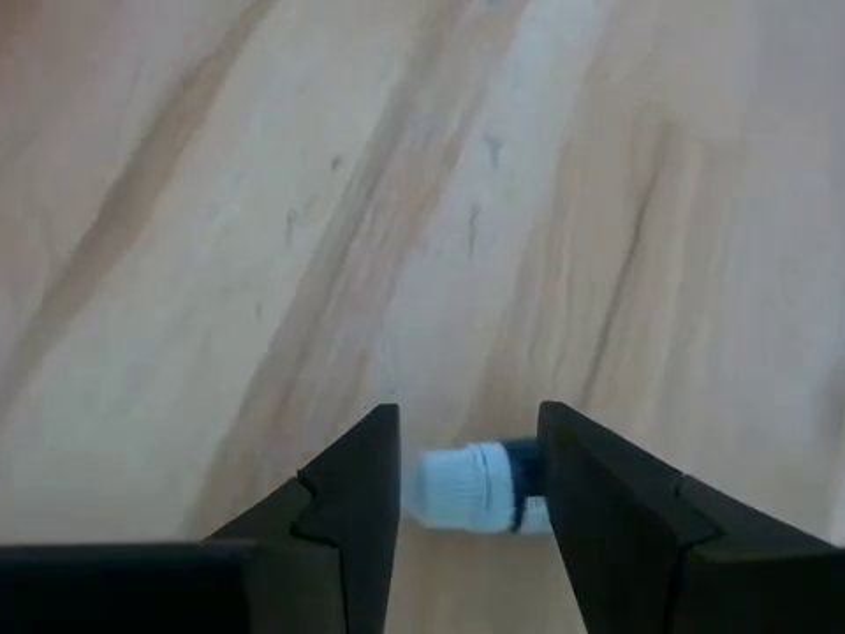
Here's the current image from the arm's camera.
Give the distance from the end effector fingertips to the white cap at (462, 488). Use metres.
0.013 meters

